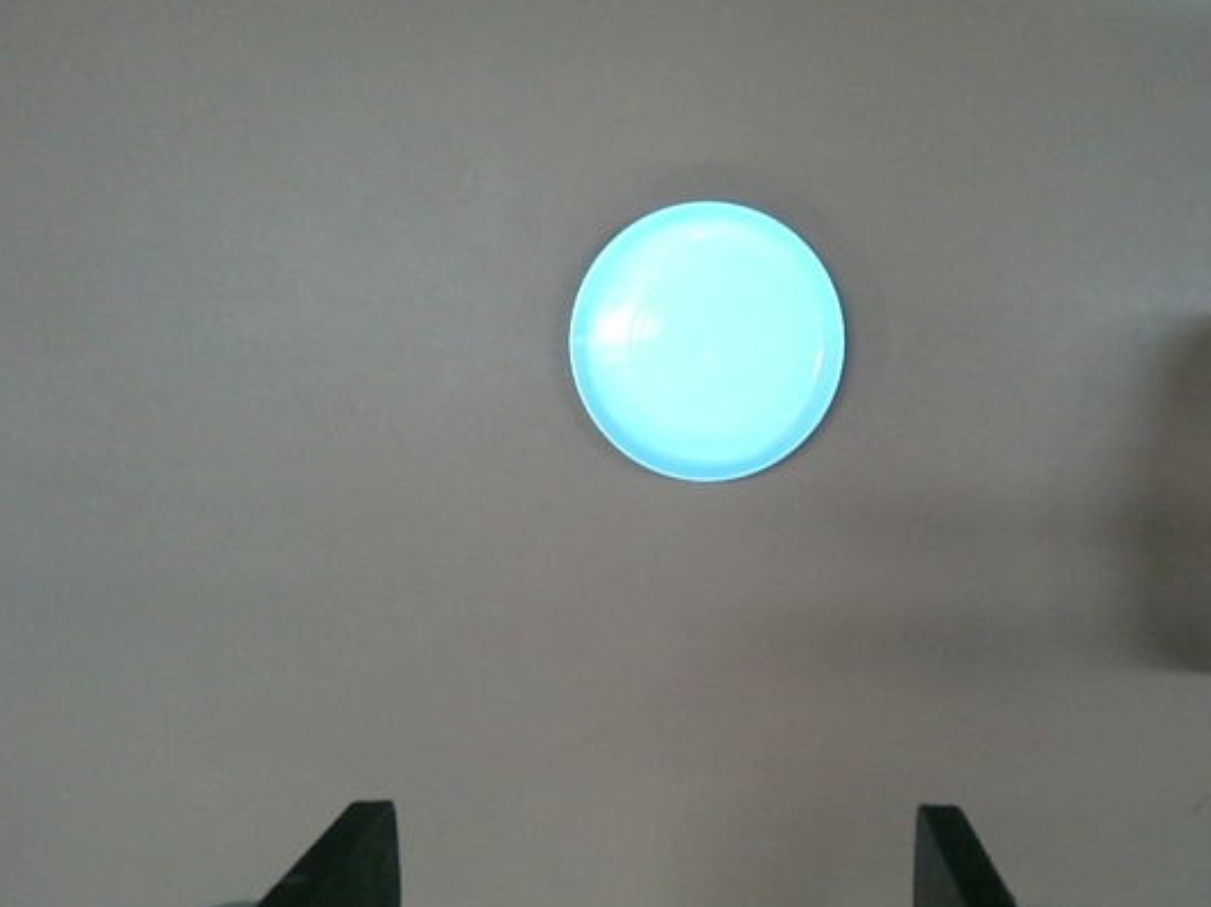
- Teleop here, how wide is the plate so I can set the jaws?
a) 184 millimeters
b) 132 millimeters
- a
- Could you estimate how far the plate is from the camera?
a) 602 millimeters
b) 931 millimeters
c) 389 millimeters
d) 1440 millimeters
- a
